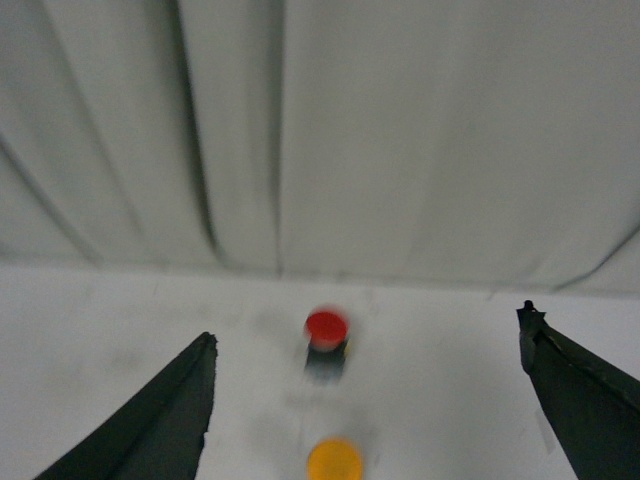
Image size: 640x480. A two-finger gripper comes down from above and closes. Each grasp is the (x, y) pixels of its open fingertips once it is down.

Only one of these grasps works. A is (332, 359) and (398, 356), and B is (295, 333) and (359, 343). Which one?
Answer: B

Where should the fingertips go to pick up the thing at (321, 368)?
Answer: [[294, 342], [358, 344]]

